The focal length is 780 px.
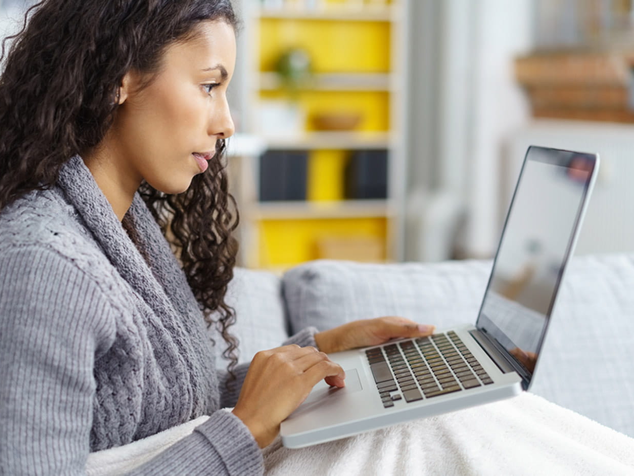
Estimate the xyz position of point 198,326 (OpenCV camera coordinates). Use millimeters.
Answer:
(-161, 121, 1066)

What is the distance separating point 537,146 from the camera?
1095mm

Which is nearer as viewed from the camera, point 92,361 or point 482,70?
point 92,361

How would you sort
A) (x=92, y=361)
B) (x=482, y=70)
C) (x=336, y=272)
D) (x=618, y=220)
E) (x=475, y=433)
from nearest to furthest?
(x=92, y=361)
(x=475, y=433)
(x=336, y=272)
(x=618, y=220)
(x=482, y=70)

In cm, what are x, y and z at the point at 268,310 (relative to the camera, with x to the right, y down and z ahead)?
(-9, 13, 144)

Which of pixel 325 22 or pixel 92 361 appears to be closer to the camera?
pixel 92 361

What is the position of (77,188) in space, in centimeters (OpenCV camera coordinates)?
(-27, -6, 87)

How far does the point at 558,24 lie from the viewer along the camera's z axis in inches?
161

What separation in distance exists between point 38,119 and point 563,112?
137 inches

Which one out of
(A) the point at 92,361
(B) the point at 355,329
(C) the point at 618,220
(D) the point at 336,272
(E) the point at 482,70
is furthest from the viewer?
(E) the point at 482,70

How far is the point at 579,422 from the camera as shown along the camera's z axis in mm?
945

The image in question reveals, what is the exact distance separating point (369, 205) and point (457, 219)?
50 cm

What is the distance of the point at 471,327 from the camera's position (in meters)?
1.15

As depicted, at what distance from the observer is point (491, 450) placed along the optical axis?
869 mm

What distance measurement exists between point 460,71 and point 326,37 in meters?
0.77

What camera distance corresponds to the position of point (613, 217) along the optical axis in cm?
332

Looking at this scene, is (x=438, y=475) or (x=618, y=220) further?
(x=618, y=220)

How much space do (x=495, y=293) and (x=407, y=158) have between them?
3.71 metres

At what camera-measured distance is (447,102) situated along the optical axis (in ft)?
14.1

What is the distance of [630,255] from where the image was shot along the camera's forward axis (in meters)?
1.62

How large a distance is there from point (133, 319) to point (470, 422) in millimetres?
410

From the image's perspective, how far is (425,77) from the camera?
14.8ft

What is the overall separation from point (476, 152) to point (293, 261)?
121 centimetres
